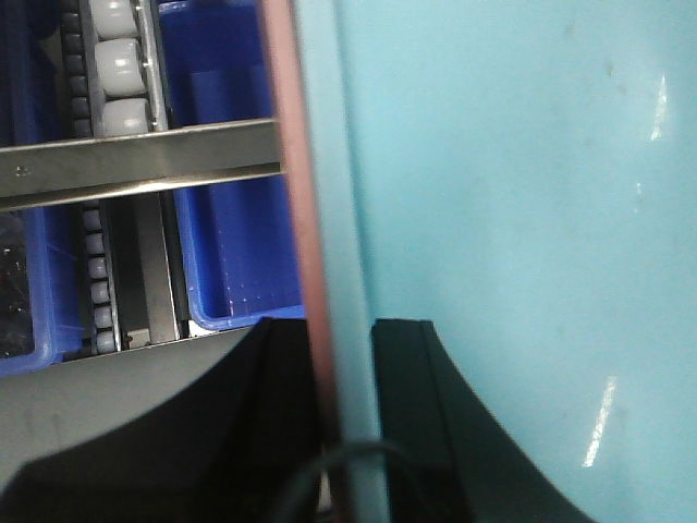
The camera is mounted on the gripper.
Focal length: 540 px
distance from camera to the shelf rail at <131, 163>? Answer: 30.2 cm
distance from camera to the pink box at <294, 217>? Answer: 10.5 cm
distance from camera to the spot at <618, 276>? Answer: 17.7 cm
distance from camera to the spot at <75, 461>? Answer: 6.1 cm
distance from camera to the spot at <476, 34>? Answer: 17.0 cm
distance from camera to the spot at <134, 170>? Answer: 30.6 cm
